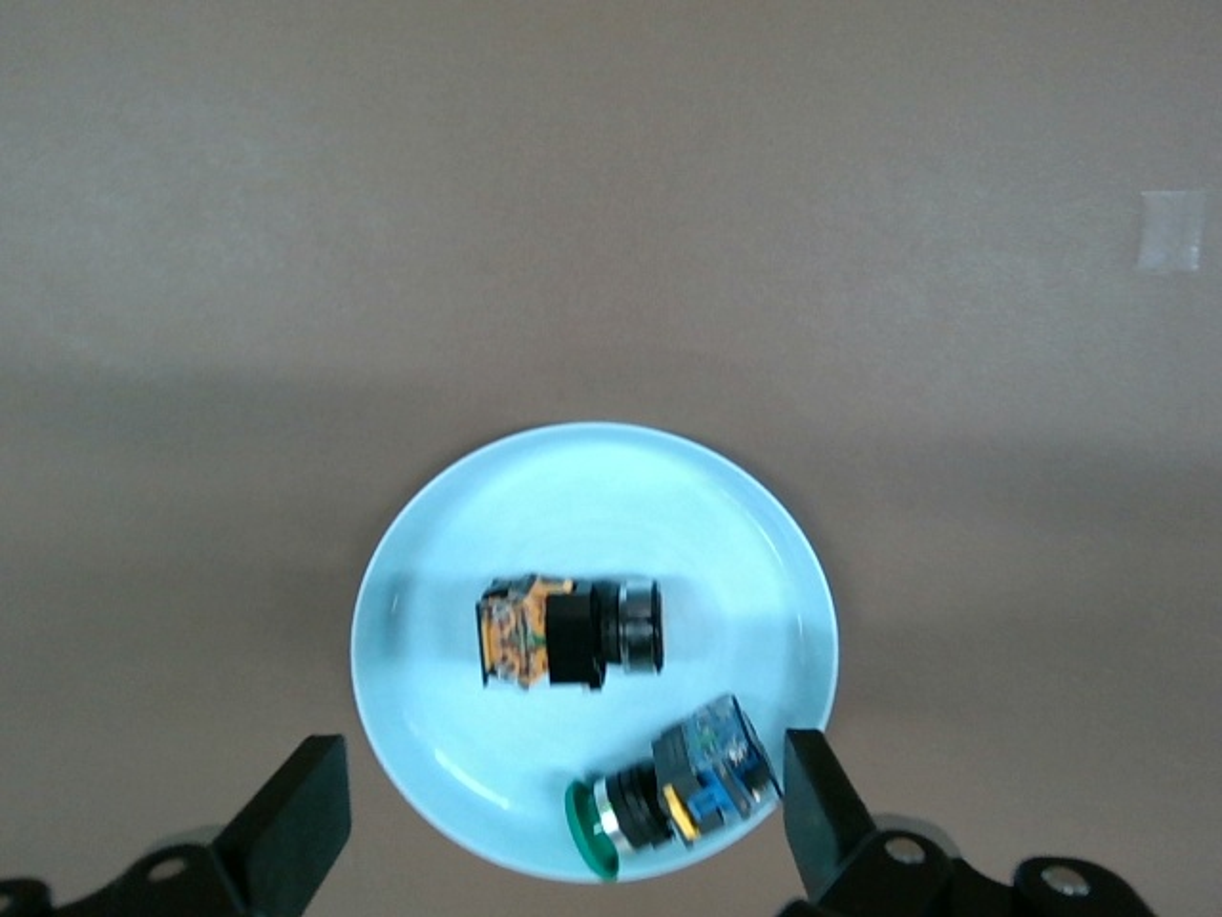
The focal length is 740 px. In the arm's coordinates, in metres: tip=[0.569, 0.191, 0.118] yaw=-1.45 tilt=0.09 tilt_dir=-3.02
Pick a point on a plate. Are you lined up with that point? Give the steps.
Plate: pixel (617, 501)
Spot straight below the gripper: (588, 580)
Offset right in the image: about 0.011 m
Offset up in the image: about 0.025 m
Image right, in the arm's axes = (cos(yaw), sin(yaw)) = (cos(-1.45), sin(-1.45)) = (0.121, -0.993)
Image up, in the arm's axes = (-sin(yaw), cos(yaw)) = (0.993, 0.121)
Move = offset right * image right + offset up * image up = 0.011 * (0.121, -0.993) + 0.025 * (0.993, 0.121) = (0.026, -0.008) m
New position = tip + move = (0.569, 0.191) + (0.026, -0.008) = (0.595, 0.183) m
Distance to move = sqrt(0.026^2 + (-0.008)^2) = 0.027 m
Lined up (within 0.02 m)? 0.027 >= 0.02, so no
